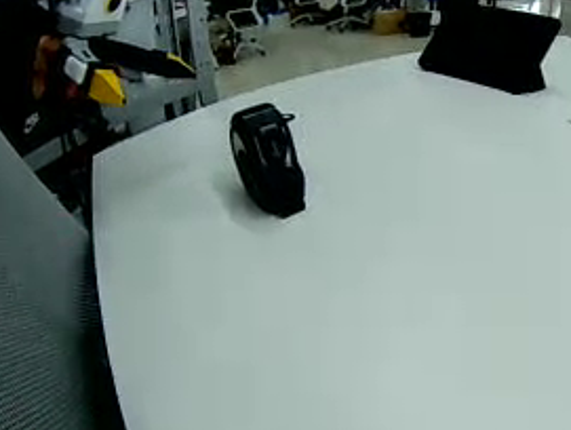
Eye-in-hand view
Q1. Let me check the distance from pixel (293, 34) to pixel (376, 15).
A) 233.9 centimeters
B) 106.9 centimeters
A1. B

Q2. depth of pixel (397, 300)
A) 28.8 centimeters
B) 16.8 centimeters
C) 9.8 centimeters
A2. A

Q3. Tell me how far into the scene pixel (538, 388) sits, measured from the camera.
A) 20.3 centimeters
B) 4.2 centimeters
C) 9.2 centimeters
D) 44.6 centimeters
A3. A

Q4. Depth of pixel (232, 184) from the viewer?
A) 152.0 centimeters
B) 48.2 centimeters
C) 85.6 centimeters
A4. B

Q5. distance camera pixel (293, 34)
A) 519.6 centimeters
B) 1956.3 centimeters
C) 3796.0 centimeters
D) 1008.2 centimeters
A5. A

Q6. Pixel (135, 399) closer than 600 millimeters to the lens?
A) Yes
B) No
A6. A

